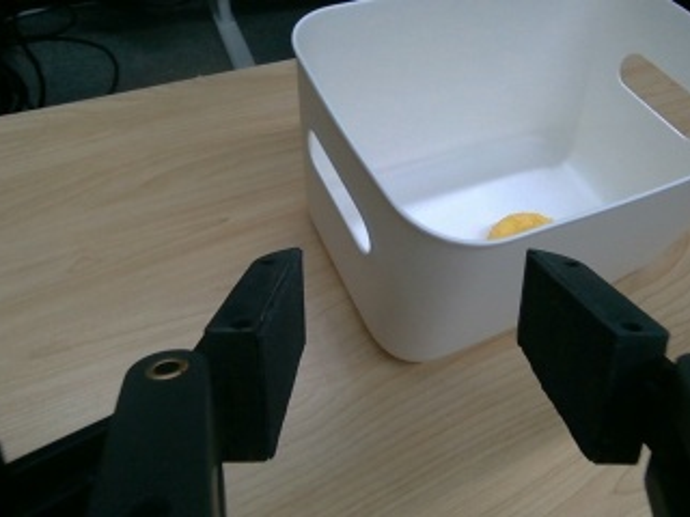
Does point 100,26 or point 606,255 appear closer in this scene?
point 606,255

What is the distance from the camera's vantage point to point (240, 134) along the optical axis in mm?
413

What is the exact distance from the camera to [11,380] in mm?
285

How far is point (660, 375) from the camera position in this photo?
6.9 cm

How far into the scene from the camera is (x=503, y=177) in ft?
1.307

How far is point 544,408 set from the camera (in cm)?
29.3

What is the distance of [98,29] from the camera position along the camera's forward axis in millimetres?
1587

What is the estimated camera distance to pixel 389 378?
29.9 centimetres

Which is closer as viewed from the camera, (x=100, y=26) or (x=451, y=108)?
(x=451, y=108)

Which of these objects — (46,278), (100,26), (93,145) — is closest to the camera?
(46,278)

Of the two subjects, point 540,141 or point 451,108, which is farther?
point 540,141

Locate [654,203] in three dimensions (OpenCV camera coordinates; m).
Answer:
(0.145, -0.026, 0.211)

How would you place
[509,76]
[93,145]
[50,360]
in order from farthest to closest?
1. [93,145]
2. [509,76]
3. [50,360]

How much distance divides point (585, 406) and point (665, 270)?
0.355 metres

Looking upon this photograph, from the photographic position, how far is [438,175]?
0.390 m

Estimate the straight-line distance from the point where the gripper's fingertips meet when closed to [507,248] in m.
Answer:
0.090

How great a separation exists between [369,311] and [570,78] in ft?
0.873

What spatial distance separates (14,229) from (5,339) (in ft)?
0.291

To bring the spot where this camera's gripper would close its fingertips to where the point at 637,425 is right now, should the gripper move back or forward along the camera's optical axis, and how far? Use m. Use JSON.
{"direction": "back", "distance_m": 0.039}

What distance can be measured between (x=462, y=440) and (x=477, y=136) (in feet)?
0.839

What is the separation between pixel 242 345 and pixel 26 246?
13.23 inches

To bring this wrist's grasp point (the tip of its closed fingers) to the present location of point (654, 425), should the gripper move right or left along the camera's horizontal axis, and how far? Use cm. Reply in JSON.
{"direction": "right", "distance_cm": 3.2}

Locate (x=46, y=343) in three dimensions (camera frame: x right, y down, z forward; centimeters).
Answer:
(-18.6, 5.3, 29.8)

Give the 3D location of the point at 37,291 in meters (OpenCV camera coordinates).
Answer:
(-0.204, 0.022, 0.318)

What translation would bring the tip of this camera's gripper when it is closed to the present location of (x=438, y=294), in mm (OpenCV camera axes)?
(28, 10, 104)

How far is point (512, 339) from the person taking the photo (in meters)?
0.318

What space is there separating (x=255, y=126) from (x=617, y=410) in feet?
1.300
